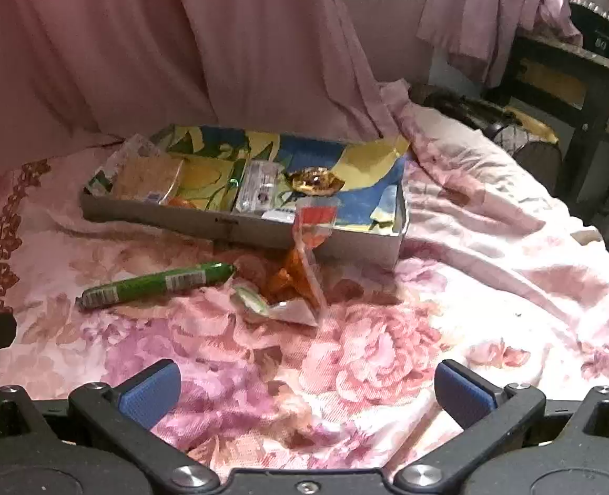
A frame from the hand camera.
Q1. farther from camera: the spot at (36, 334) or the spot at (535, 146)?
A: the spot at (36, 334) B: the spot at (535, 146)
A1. B

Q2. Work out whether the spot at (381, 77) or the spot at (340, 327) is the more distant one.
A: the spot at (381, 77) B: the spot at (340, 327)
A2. A

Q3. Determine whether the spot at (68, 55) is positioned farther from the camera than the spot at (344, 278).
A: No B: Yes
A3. B

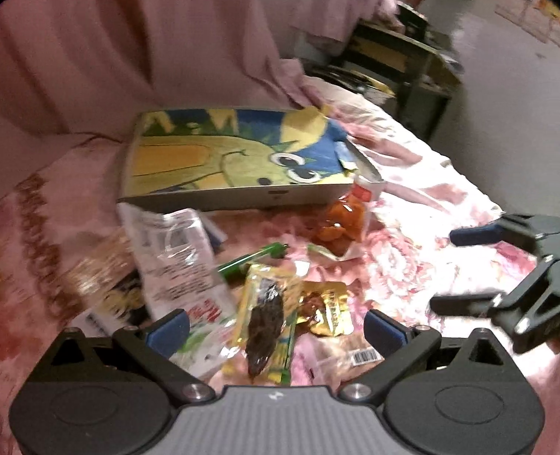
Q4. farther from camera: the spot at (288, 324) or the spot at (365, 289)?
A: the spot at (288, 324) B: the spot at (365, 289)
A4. B

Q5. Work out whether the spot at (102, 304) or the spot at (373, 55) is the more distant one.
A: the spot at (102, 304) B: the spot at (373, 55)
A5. B

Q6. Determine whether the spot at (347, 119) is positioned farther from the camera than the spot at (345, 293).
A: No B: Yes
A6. B

